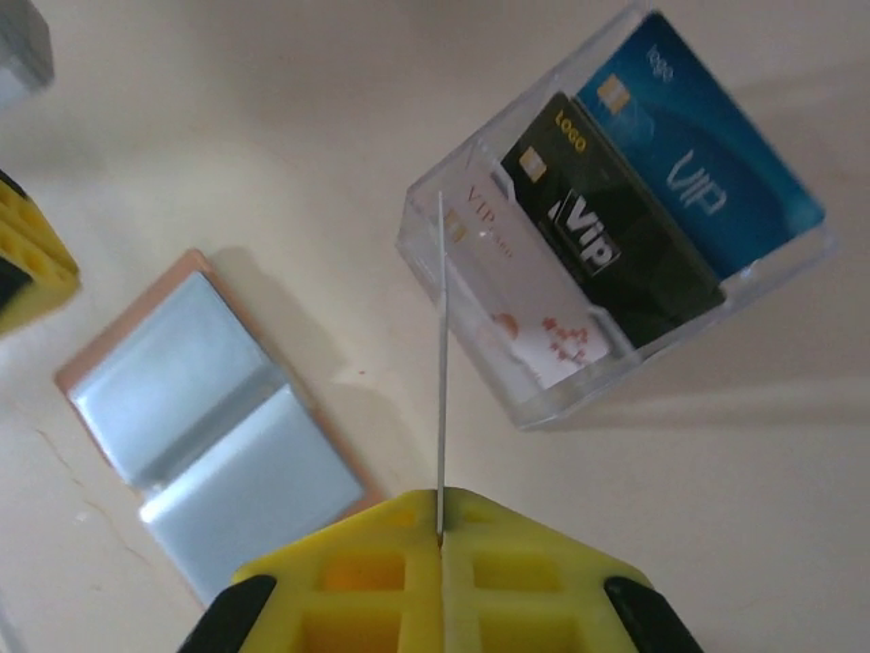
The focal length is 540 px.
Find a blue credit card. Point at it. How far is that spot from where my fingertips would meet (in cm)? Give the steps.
Where the fingertips would meet: at (440, 517), depth ≈ 9.4 cm
Blue credit card: at (654, 98), depth ≈ 17.3 cm
Ahead = object depth - fingertip depth = 17.3 - 9.4 = 7.9 cm
Right of the fingertips ≈ 7.1 cm
Down from the fingertips ≈ -10.8 cm
Total distance = √(ahead² + right² + down²) = √(7.9² + 7.1² + (-10.8)²) = 15.1 cm
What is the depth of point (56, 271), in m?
0.209
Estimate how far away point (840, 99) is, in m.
0.218
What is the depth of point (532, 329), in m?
0.206
